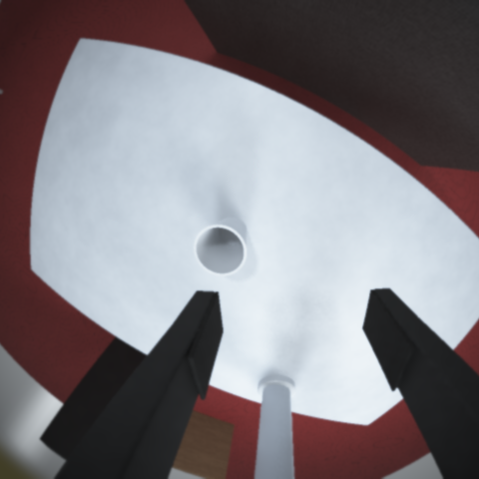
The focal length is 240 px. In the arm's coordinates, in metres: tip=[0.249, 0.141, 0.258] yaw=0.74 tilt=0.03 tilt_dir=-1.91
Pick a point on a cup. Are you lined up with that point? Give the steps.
Cup: at (222, 246)
Going straight down, the gripper lands at: (284, 205)
Error right in the picture ≈ -0.096 m
Error up in the picture ≈ -0.062 m
Picture right, in the arm's axes = (cos(yaw), sin(yaw)) = (cos(0.74), sin(0.74)) = (0.738, 0.674)
Picture up, in the arm's axes = (-sin(yaw), cos(yaw)) = (-0.674, 0.738)
Move = error right × picture right + error up × picture up = -0.096 × (0.738, 0.674) + (-0.062) × (-0.674, 0.738) = (-0.029, -0.110) m
Target = tip + move = (0.249, 0.141) + (-0.029, -0.110) = (0.220, 0.031) m
Length of the move = √((-0.029)² + (-0.110)²) = 0.114 m
Lined up (within 0.02 m)? 0.114 ≥ 0.02, so no
